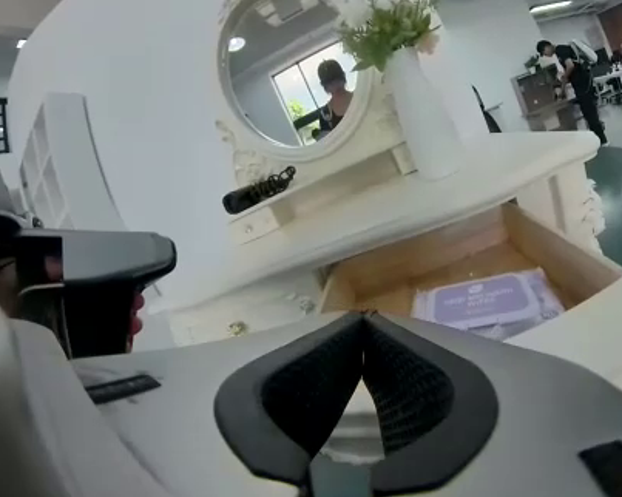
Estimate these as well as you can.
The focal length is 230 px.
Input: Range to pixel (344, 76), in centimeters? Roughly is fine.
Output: It's about 56cm away.
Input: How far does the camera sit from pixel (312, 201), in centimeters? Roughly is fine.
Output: About 73cm from the camera.
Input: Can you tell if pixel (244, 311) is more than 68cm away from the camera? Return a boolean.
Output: false
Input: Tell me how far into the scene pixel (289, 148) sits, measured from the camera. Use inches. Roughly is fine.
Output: The depth is 27in.
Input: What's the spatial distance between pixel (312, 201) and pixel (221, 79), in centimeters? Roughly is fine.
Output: roughly 52cm
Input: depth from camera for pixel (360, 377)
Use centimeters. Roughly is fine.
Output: Around 11cm.
